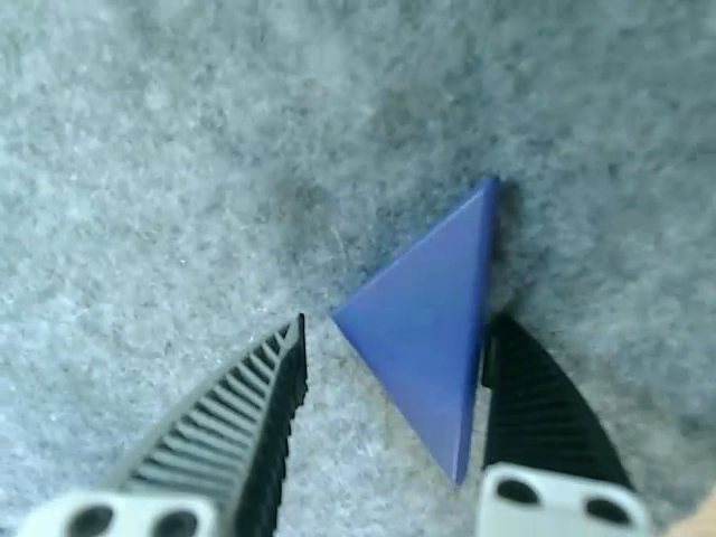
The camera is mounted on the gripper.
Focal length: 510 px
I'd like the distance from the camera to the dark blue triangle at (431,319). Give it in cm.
10 centimeters.
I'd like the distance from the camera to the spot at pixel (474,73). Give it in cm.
9 centimeters.
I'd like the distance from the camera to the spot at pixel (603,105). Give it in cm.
9 centimeters.
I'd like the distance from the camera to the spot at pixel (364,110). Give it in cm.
10 centimeters.
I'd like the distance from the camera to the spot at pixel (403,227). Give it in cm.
11 centimeters.
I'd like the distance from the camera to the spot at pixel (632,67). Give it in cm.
9 centimeters.
